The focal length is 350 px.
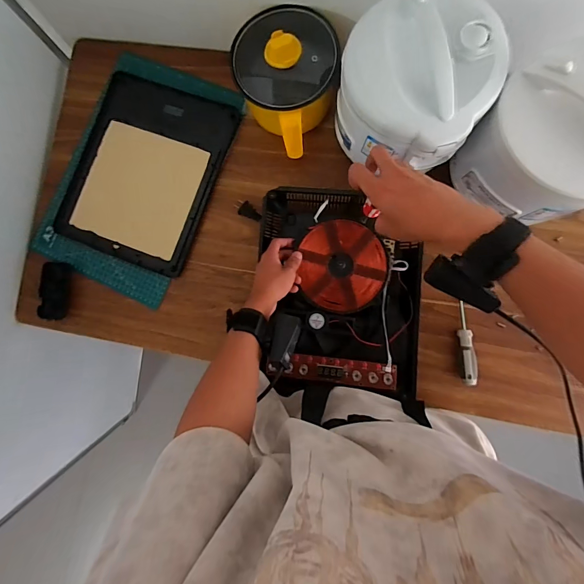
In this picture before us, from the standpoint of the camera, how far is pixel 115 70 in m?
0.665

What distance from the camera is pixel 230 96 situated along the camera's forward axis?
64.3cm

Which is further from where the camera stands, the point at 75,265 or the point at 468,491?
the point at 75,265

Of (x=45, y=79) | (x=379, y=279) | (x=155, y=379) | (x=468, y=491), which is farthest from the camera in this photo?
(x=155, y=379)

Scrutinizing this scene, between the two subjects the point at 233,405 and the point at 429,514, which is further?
the point at 233,405

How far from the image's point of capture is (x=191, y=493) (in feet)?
0.940

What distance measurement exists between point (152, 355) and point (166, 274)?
927mm

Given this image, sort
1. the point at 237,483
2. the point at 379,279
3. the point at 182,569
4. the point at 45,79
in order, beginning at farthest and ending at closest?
the point at 45,79, the point at 379,279, the point at 237,483, the point at 182,569

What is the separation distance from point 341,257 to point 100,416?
111.7 cm

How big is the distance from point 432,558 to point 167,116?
0.735m

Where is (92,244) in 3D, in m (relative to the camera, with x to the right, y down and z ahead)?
(-0.389, -0.096, 0.662)

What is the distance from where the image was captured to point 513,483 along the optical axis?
0.330m

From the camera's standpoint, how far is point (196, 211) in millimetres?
653

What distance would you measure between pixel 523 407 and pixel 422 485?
40.5 centimetres

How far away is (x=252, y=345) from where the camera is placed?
0.459m

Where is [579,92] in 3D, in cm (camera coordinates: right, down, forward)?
(33.2, -23.4, 39.7)

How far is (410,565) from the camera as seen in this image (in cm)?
25.0

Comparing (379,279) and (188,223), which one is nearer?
(379,279)

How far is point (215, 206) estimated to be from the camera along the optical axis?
0.654 metres

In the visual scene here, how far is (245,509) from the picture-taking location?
0.288m

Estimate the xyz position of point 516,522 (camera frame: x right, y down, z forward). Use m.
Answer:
(0.140, 0.143, 0.243)

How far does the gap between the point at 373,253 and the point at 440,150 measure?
191 mm

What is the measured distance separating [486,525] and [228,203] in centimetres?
57.4
